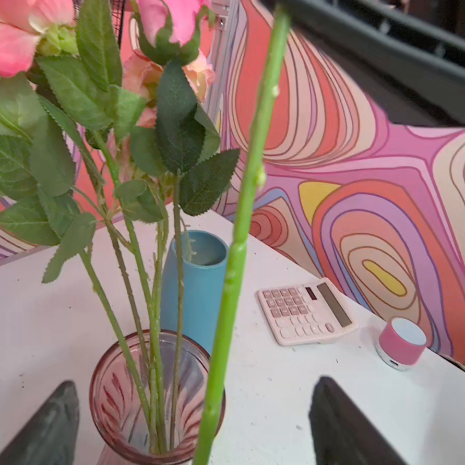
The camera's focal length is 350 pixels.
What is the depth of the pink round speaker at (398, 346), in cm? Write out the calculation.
Real size ≈ 7.7 cm
Edges: (388, 364), (414, 323)
Size in pixels = √((414 - 388)² + (364 - 323)²) = 49 px
Distance from the camera = focal length · real size / size in pixels = 350 · 7.7 / 49 = 55.0 cm
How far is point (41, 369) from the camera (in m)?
0.482
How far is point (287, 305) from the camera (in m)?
0.642
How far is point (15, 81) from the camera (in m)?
0.229
